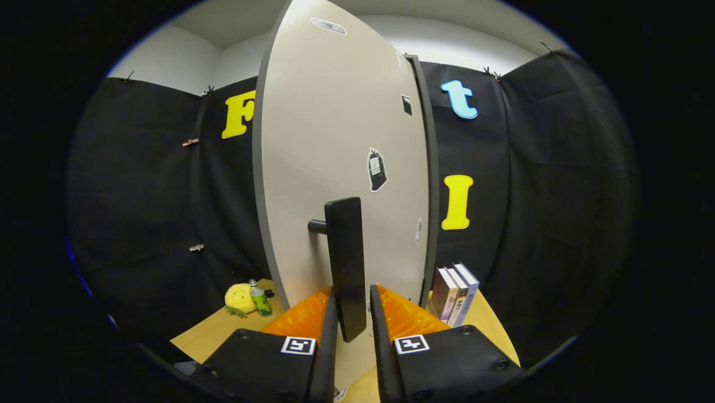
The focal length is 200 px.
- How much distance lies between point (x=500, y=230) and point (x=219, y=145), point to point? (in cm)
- My estimate is 152.9cm.
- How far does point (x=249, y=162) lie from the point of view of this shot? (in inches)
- 33.0in, roughly.
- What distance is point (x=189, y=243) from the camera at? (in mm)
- 748mm.
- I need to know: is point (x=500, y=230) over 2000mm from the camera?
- No
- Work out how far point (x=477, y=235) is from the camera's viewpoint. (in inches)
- That's 32.8in.
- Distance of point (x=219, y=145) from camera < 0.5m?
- No
